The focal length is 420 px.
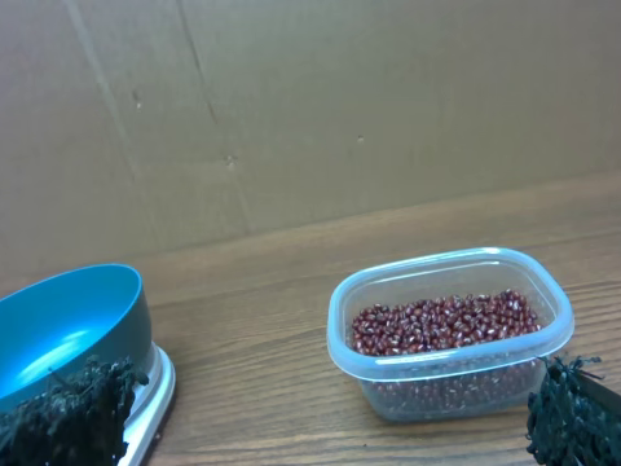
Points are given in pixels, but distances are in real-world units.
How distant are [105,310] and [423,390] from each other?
0.995ft

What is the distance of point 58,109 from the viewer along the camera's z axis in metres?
0.60

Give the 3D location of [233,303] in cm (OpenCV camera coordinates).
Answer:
(-8.7, 8.1, 49.0)

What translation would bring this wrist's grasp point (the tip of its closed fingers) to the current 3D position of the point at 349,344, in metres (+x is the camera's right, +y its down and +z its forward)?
(0.023, 0.046, 0.205)

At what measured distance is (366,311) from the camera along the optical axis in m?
0.34

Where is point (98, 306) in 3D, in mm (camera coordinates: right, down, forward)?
(-198, 69, 408)

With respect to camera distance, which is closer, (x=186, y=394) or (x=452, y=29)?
(x=186, y=394)

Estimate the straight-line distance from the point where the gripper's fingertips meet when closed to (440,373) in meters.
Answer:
0.17

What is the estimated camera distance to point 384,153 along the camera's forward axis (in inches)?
23.23

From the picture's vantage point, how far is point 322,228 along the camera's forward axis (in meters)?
0.61

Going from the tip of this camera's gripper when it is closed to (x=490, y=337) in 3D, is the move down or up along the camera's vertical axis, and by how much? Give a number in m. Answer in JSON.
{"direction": "down", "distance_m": 0.036}

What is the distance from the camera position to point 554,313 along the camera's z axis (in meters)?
0.26

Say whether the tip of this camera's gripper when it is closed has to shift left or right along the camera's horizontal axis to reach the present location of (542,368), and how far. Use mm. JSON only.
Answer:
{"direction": "right", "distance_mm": 136}

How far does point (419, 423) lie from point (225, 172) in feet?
1.46

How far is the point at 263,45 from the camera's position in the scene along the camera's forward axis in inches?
21.34

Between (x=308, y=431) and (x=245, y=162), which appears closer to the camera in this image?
(x=308, y=431)

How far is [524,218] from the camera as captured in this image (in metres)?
0.50

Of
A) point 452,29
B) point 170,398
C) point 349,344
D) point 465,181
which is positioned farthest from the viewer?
point 465,181

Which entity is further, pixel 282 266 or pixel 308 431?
pixel 282 266

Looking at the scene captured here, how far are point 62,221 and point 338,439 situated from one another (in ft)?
1.88

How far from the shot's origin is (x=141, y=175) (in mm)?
629

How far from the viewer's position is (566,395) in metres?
0.08

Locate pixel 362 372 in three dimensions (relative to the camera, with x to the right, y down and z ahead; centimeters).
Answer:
(3.2, 8.5, 25.5)

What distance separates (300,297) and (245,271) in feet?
0.38

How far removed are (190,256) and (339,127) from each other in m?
0.29

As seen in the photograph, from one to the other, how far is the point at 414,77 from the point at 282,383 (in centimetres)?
41.5

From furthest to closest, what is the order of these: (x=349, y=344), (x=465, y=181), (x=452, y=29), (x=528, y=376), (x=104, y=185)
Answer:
(x=104, y=185), (x=465, y=181), (x=452, y=29), (x=349, y=344), (x=528, y=376)
